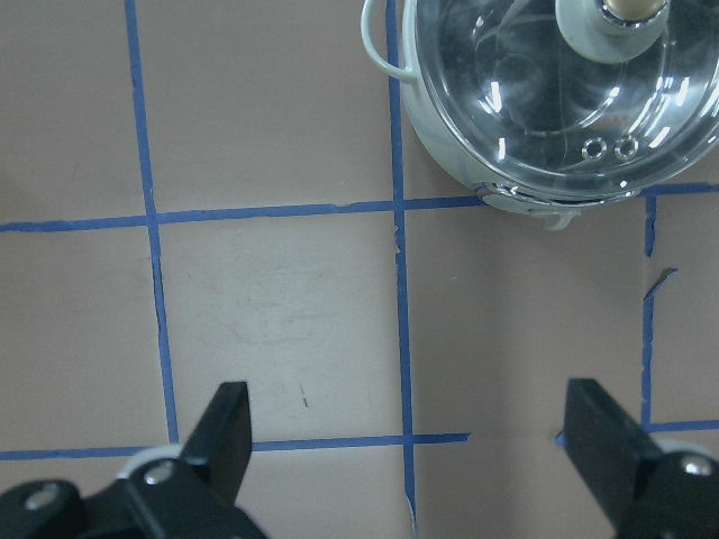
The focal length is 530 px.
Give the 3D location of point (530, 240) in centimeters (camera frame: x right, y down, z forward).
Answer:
(15.5, -2.6, 50.5)

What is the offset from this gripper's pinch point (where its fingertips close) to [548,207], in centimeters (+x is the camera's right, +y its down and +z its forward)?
(12.1, -8.3, 22.7)

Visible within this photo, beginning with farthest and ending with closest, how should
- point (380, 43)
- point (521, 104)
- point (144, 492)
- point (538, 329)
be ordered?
point (538, 329)
point (380, 43)
point (521, 104)
point (144, 492)

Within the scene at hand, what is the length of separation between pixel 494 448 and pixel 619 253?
23.0cm

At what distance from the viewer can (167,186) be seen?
1.648 feet

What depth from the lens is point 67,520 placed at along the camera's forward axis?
0.091m

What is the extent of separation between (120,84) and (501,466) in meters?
0.527

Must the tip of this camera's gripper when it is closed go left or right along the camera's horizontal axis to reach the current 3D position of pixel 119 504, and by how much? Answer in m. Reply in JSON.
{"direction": "left", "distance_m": 0.056}

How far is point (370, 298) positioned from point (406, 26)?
24.9 centimetres

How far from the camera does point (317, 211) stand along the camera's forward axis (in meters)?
0.504

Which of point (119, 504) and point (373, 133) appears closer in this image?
point (119, 504)

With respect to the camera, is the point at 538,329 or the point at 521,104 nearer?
the point at 521,104

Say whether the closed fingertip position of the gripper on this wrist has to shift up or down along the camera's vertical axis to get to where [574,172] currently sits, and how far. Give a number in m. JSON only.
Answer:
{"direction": "up", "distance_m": 0.106}

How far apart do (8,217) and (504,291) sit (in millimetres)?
488

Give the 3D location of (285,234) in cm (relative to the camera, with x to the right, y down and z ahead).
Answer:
(-8.0, -3.2, 50.7)

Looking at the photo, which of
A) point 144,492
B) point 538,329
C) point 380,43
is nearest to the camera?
point 144,492

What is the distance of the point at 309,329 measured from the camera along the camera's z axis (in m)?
0.519

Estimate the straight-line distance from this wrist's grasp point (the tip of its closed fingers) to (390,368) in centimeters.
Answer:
37.0

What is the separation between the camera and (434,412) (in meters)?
0.529

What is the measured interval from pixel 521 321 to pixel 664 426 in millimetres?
183

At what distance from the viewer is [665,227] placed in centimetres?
50.1

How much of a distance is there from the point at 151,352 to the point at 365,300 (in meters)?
0.221

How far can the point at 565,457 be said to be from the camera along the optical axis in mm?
534

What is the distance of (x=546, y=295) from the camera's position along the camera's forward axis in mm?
512

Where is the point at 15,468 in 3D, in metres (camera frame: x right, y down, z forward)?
(-0.368, 0.210, 0.544)

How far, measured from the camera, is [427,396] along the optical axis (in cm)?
52.7
